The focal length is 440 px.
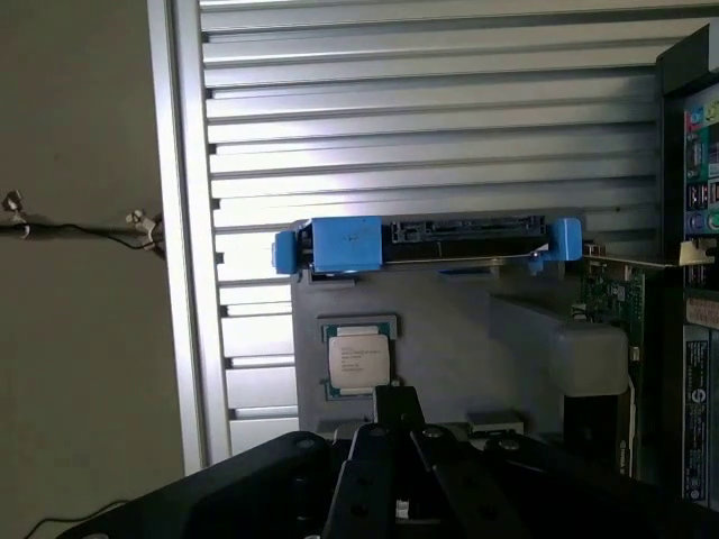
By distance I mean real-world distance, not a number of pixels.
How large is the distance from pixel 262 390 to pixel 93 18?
121.5cm

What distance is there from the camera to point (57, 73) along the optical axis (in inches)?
43.49

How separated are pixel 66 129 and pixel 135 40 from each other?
0.284m

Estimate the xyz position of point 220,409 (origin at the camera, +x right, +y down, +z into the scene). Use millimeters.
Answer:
(-101, 99, 323)

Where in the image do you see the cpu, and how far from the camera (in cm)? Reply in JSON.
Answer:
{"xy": [357, 361], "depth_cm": 30.0}

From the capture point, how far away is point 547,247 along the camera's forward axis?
0.166 m

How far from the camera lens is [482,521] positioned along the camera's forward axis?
72mm

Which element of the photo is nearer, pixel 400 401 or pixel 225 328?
pixel 400 401

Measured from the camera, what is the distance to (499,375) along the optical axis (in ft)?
1.040

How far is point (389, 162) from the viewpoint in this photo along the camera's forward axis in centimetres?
31.6

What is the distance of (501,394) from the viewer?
1.042ft

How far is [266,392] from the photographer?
32.4cm

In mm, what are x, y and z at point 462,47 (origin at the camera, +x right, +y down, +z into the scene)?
(73, -160, 309)

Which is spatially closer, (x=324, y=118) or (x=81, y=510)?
(x=324, y=118)

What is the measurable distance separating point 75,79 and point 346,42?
111.4 centimetres

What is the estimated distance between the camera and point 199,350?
327 millimetres

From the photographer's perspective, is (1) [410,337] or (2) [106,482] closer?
(1) [410,337]

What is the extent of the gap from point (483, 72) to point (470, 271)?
5.65 inches
